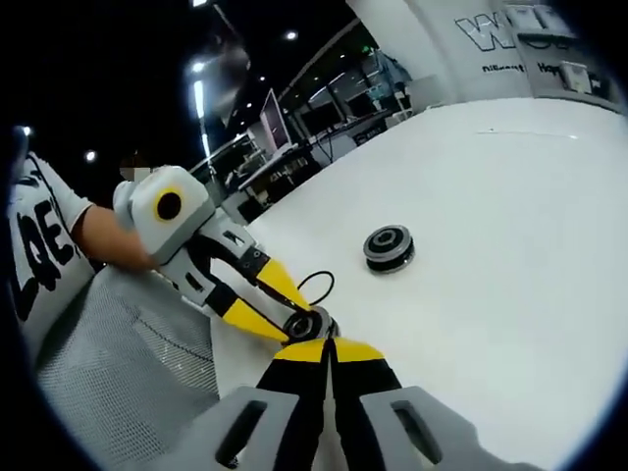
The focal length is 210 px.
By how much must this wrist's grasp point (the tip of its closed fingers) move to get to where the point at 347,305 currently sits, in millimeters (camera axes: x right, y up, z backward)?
(16, 11, -33)

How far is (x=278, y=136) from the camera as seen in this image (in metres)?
0.764

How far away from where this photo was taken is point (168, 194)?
0.419 ft

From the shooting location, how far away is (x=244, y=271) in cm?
15.3

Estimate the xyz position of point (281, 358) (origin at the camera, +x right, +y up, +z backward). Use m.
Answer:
(-0.018, -0.051, -0.079)

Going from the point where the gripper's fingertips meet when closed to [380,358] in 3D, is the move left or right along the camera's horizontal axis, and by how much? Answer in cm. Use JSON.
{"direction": "right", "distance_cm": 2.2}

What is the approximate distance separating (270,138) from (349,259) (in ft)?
2.848

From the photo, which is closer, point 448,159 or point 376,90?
point 448,159

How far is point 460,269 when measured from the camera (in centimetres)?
12.5

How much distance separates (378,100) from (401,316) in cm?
285.8

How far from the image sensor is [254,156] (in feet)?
12.063

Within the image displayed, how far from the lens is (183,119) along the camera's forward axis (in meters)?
2.642

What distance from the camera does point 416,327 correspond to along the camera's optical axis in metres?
0.112

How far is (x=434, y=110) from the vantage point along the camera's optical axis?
771 mm

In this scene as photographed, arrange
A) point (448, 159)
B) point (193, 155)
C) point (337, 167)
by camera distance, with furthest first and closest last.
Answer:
1. point (193, 155)
2. point (337, 167)
3. point (448, 159)

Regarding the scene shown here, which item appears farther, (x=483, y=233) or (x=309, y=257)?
(x=309, y=257)

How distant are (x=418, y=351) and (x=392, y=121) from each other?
2.353 m

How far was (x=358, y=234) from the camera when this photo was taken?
23.6 centimetres

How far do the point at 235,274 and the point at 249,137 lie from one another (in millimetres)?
4866

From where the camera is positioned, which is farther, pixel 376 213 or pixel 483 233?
pixel 376 213

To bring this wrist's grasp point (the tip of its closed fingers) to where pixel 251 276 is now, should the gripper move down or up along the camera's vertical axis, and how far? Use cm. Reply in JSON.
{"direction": "up", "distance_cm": 3.6}

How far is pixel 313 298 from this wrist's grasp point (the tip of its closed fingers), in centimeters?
6.3

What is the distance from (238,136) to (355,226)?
4.961m

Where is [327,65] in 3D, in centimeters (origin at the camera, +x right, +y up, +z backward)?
(9.0, 333.6, -288.3)

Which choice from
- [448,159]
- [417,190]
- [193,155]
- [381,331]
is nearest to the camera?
[381,331]

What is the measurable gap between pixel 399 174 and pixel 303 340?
29.6 centimetres

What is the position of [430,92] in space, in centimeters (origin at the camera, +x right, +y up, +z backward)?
(120.1, 166.1, -164.2)
